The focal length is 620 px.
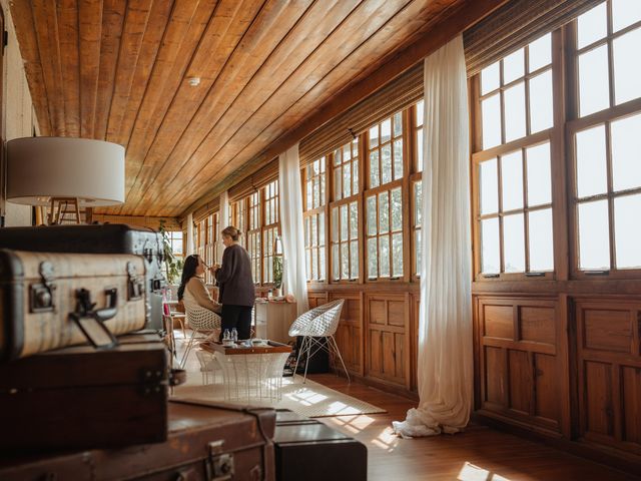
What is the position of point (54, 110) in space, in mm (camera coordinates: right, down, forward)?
(-2815, -1373, 6594)

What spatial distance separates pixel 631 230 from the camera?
321cm

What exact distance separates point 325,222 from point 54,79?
128 inches

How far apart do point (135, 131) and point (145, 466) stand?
21.2 feet

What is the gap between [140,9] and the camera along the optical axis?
13.7ft

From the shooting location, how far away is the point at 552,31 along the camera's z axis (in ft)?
11.7

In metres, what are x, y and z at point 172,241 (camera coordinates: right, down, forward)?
(-4.02, 0.01, 16.94)

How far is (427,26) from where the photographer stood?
4504 mm

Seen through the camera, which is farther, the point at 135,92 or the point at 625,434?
the point at 135,92

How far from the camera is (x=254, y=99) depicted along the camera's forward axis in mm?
6250

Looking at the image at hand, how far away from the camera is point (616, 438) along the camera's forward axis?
3.20 meters

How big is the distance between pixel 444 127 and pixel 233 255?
2.73 meters

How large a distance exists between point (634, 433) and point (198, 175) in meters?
8.55

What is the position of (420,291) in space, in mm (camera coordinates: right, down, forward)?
(786, 399, 4910)

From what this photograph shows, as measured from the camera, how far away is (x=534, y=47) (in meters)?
3.96

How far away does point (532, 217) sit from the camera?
391cm

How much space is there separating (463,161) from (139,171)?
6.96 m

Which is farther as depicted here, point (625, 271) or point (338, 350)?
point (338, 350)

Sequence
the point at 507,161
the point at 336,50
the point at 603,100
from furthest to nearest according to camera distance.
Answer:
the point at 336,50
the point at 507,161
the point at 603,100

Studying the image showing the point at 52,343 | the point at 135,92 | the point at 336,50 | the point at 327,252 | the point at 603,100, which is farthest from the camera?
the point at 327,252

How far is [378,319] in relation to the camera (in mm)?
5906

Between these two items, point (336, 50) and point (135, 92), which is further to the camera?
point (135, 92)

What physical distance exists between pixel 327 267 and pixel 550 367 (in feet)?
12.4
